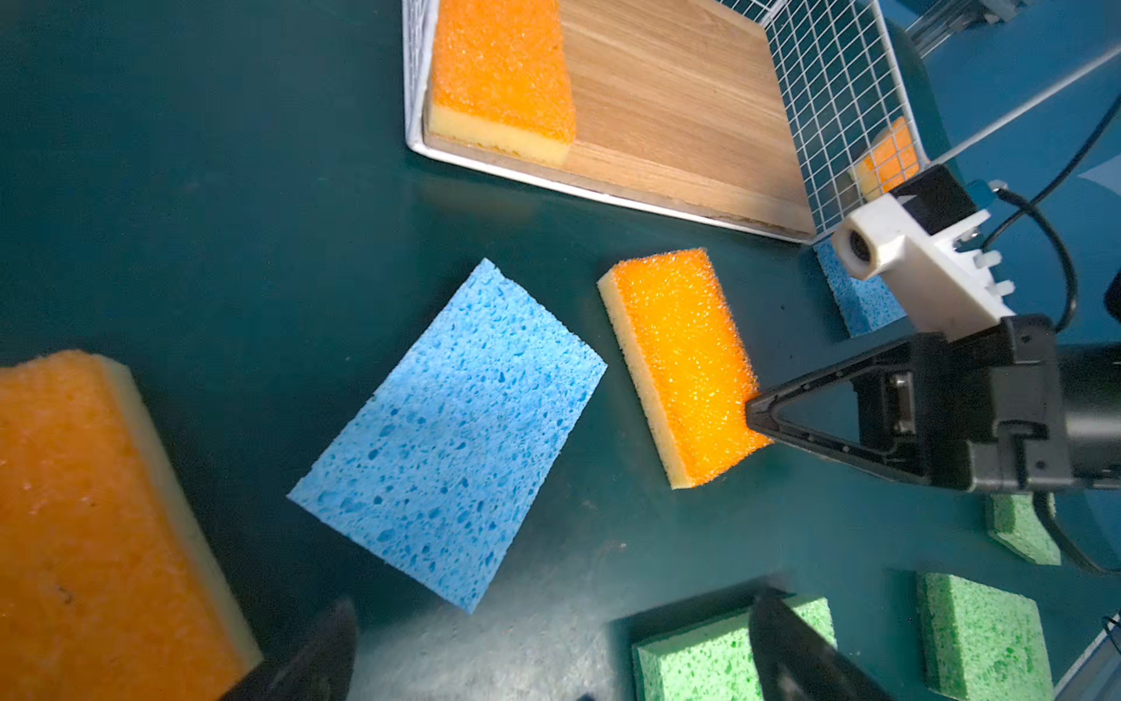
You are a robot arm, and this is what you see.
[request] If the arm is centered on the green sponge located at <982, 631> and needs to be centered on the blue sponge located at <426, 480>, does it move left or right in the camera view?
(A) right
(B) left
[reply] (B)
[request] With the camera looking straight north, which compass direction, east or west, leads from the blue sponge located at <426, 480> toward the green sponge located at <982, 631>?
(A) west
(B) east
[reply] (B)
